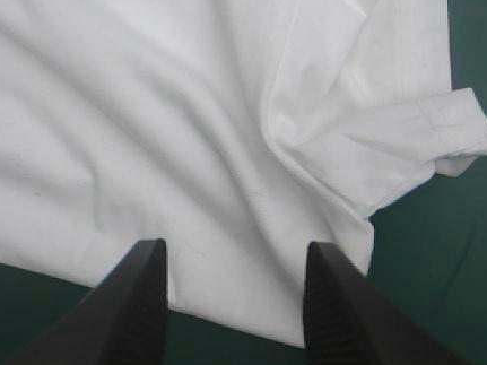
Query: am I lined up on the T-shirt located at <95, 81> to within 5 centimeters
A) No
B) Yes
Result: A
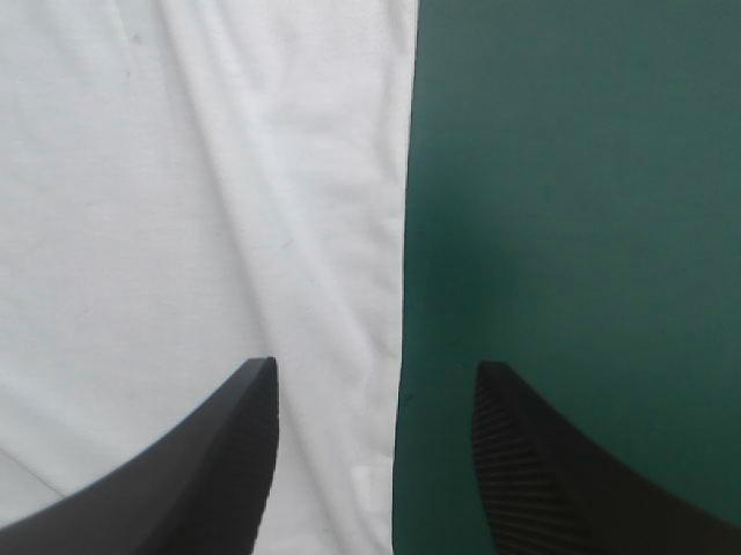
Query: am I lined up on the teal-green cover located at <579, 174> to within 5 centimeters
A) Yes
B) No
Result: B
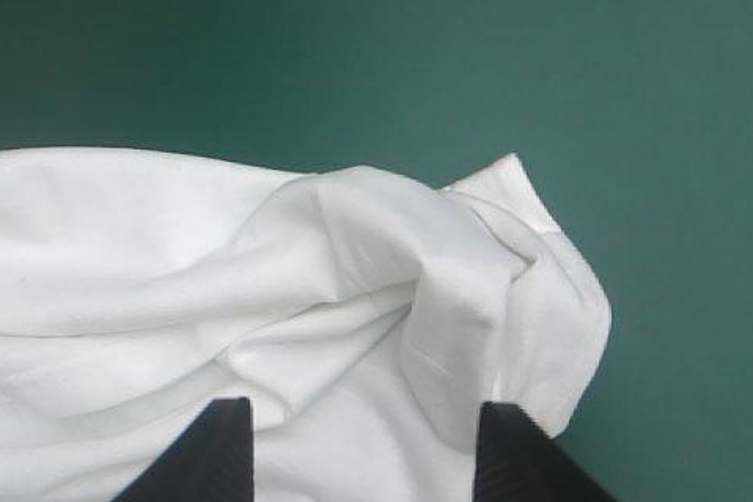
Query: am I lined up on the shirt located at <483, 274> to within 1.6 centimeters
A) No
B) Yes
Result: A
